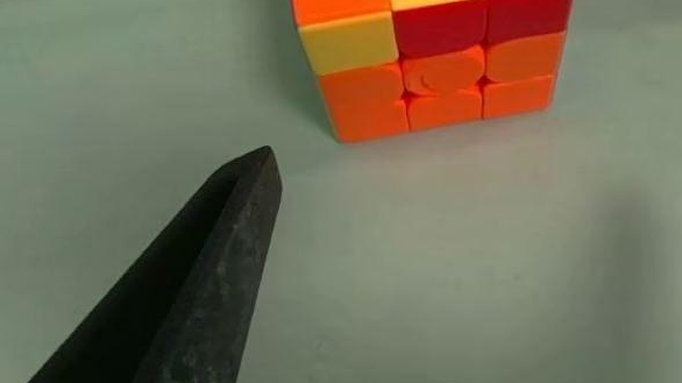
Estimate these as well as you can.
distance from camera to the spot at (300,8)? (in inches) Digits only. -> 5.8
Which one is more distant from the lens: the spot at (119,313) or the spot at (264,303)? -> spot at (264,303)
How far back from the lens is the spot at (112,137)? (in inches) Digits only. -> 8.3
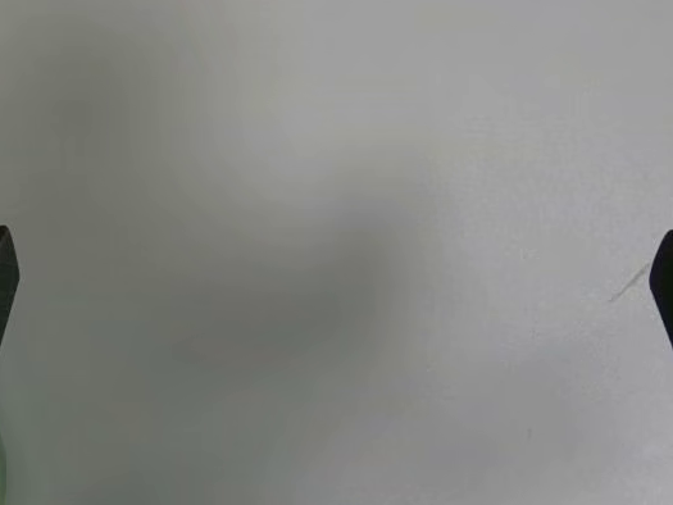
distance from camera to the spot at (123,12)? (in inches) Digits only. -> 10.3
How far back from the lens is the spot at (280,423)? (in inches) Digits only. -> 9.8
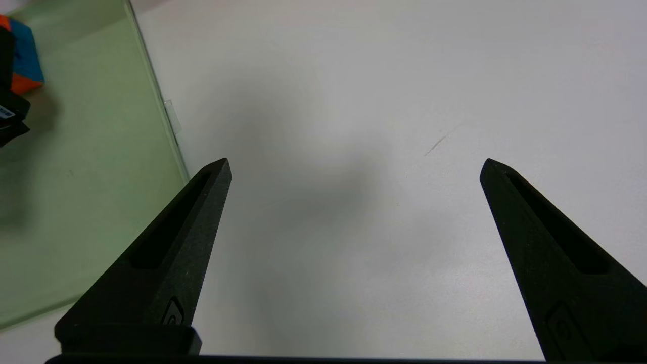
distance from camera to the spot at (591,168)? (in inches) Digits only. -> 9.5
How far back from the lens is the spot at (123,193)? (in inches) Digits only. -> 11.4
